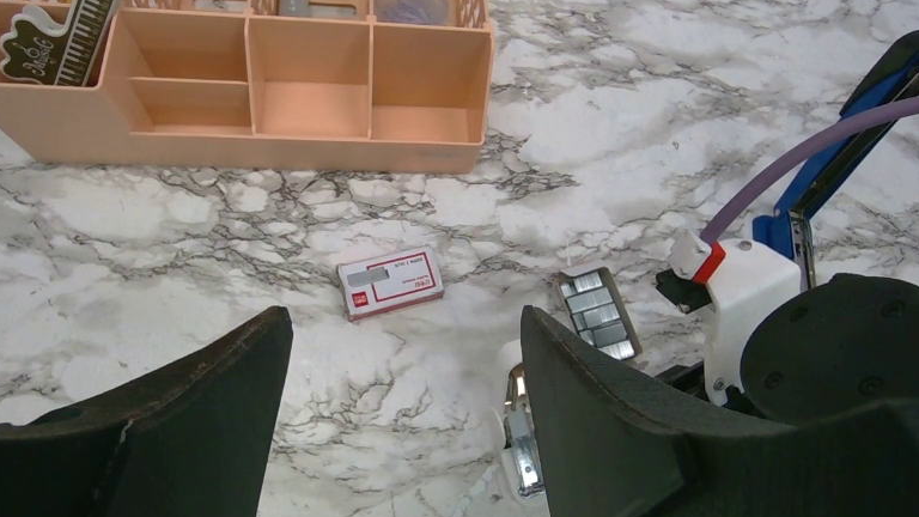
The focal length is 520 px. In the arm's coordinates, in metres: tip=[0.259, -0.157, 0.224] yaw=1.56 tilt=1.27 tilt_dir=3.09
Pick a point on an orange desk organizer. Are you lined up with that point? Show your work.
Orange desk organizer: pixel (232, 85)
Going straight down, the gripper lands at: (374, 405)
Error right in the picture ≈ -0.105 m
Error up in the picture ≈ 0.201 m
Picture right, in the arm's axes = (cos(yaw), sin(yaw)) = (cos(1.56), sin(1.56)) = (0.011, 1.000)
Picture up, in the arm's axes = (-sin(yaw), cos(yaw)) = (-1.000, 0.011)
Move = error right × picture right + error up × picture up = -0.105 × (0.011, 1.000) + 0.201 × (-1.000, 0.011) = (-0.202, -0.103) m
Goal = tip + move = (0.259, -0.157) + (-0.202, -0.103) = (0.057, -0.260) m
Length of the move = √((-0.202)² + (-0.103)²) = 0.227 m
Lined up (within 0.02 m)? 0.227 ≥ 0.02, so no
